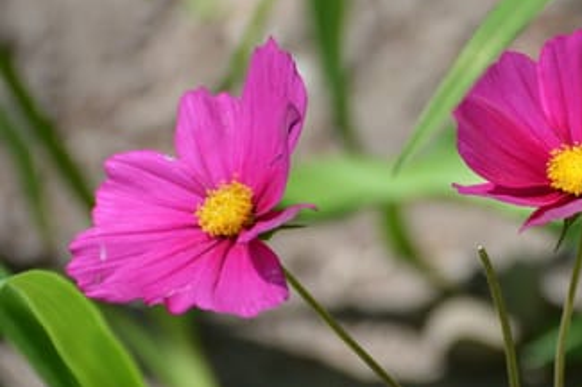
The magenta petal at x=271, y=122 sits 48 cm from the camera.
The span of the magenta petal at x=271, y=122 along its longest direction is 4 cm.
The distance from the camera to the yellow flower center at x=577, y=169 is 48 cm.
